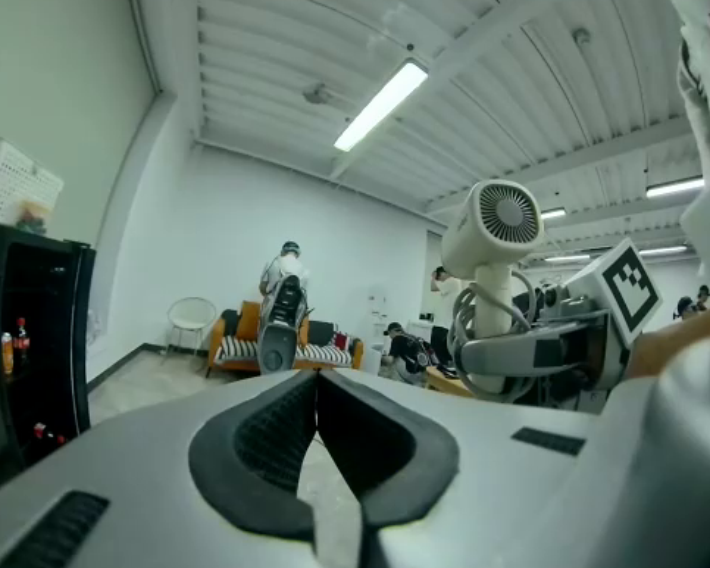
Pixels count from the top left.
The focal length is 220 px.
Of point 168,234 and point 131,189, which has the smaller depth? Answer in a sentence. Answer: Of point 168,234 and point 131,189, the camera is closer to point 131,189.
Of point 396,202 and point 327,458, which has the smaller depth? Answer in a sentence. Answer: Of point 396,202 and point 327,458, the camera is closer to point 327,458.
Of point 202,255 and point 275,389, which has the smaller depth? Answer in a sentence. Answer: Of point 202,255 and point 275,389, the camera is closer to point 275,389.
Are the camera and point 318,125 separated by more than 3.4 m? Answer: nope
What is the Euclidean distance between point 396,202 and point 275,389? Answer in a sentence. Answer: The direct distance between point 396,202 and point 275,389 works out to 3.84 m.
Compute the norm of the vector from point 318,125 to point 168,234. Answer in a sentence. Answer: The distance separating point 318,125 and point 168,234 is roughly 2.25 m.
